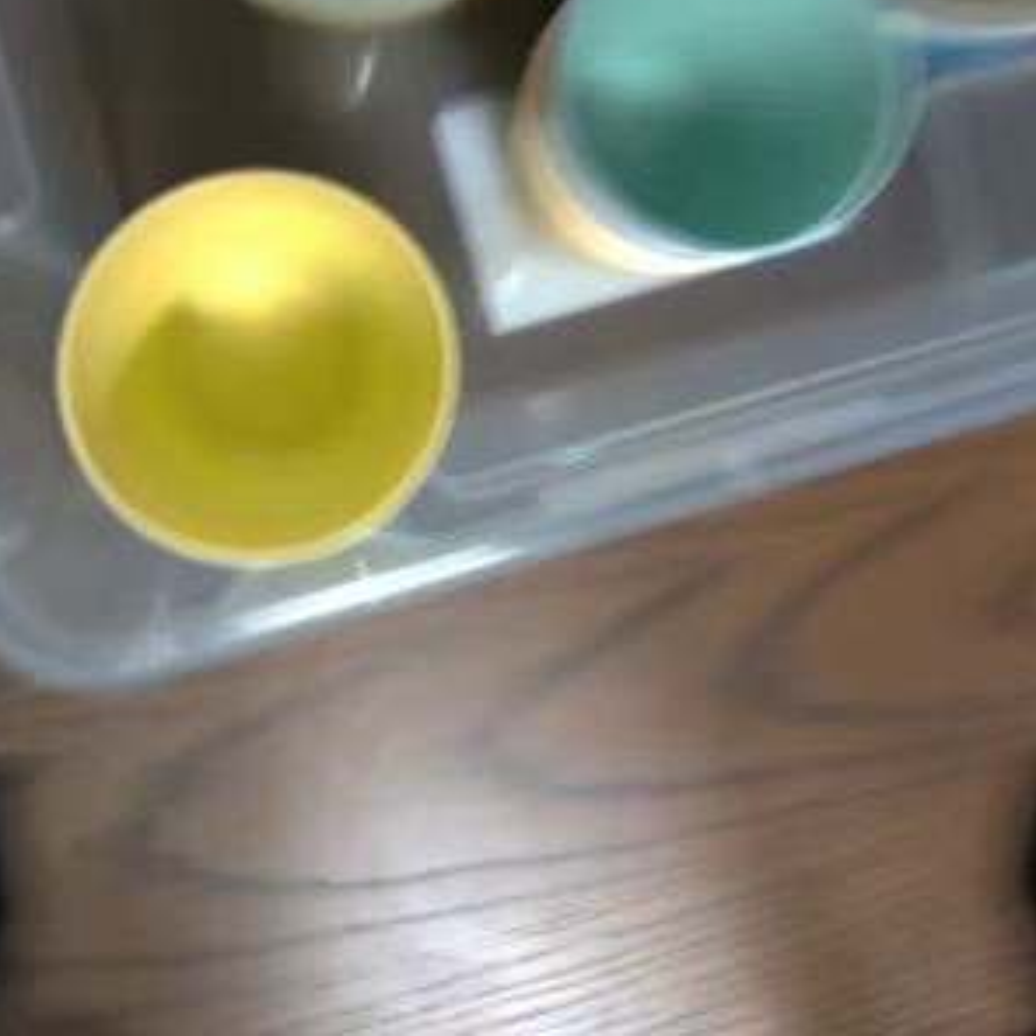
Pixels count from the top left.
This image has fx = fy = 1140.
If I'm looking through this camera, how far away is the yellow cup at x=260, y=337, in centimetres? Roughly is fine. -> Somewhere near 25 cm.
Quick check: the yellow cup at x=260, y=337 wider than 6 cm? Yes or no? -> yes
